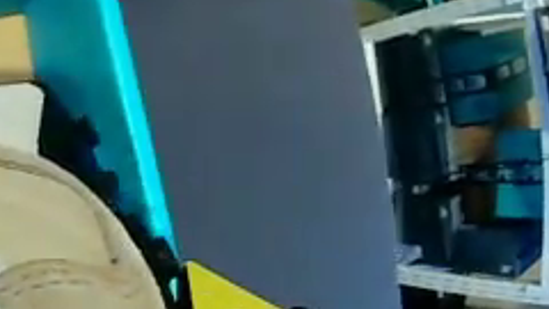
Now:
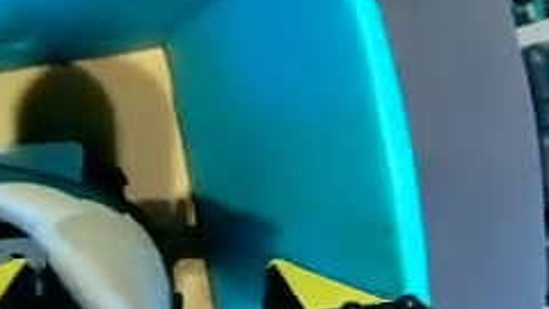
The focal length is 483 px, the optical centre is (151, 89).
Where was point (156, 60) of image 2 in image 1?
[19, 23]
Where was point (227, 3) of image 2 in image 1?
out of view
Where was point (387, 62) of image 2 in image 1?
[108, 14]
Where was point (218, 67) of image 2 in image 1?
[46, 29]
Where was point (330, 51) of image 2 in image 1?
[83, 10]
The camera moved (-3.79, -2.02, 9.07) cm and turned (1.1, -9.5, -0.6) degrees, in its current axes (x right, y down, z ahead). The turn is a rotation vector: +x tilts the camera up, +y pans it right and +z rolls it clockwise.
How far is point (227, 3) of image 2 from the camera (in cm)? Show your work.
Match in image 1: out of view, so can't triangulate
Depth: about 15.6 cm
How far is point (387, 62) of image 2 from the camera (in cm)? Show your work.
Match in image 1: (108, 14)
Lens distortion: too large to triangulate
Depth: about 9.9 cm
